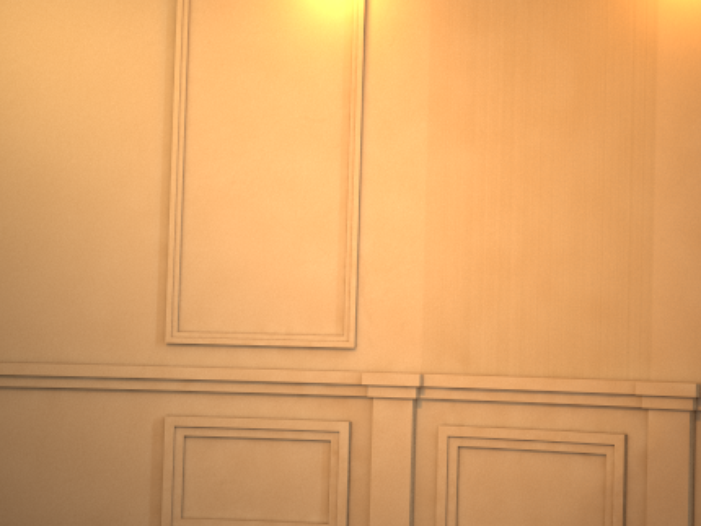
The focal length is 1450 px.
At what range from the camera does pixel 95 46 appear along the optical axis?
543 centimetres

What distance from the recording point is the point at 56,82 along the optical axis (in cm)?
542

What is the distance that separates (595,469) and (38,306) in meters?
2.11

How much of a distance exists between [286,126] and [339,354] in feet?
2.83

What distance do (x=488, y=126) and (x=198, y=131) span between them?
3.56 feet

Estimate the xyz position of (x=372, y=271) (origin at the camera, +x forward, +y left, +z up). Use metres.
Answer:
(5.25, -0.08, -0.03)

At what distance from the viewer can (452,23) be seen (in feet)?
17.1

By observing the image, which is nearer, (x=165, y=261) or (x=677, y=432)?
(x=677, y=432)

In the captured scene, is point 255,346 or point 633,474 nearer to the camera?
point 633,474

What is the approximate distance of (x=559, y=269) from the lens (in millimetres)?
4974

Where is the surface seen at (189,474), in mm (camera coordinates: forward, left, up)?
(5326, 585, -776)

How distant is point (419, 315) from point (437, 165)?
543 millimetres

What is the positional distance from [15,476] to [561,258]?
83.8 inches

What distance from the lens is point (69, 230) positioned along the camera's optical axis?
17.7ft

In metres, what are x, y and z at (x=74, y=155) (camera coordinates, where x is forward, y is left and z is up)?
(5.40, 1.01, 0.40)

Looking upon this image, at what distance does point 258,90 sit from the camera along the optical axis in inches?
212

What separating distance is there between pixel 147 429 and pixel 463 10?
1910 millimetres

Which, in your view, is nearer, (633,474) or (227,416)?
(633,474)

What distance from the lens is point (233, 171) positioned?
5.37 metres

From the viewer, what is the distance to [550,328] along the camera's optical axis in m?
4.98

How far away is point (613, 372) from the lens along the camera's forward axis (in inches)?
191
